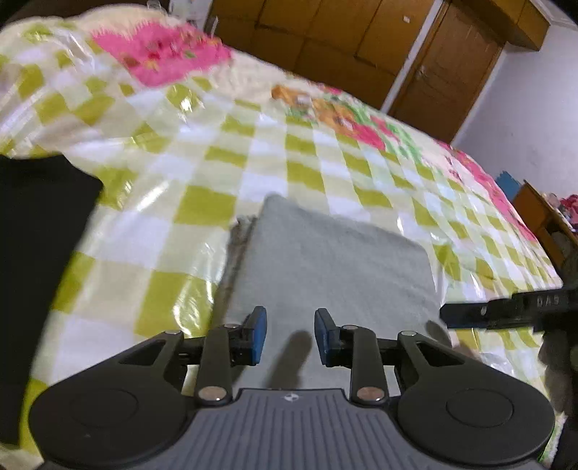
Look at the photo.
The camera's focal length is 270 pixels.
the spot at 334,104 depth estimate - 77.3 cm.
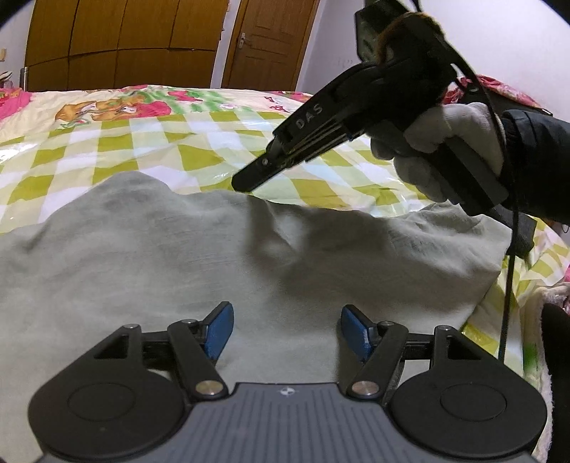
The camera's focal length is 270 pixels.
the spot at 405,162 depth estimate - 17.4 cm.
